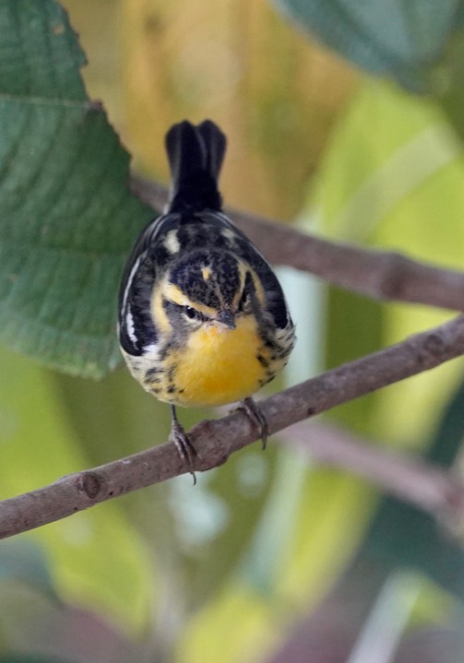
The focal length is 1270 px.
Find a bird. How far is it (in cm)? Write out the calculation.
Location: (201, 297)
Opposite edges: (184, 120), (193, 474)
Apparent span = √((193 − 184)² + (474 − 120)²) = 354 px
Physical span ≈ 11.0 cm
Distance = focal length × physical span ÷ apparent span = 1270 × 11.0 ÷ 354 = 39.5 cm
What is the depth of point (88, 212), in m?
0.38
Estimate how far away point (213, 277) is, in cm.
38.1
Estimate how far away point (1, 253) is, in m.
0.38
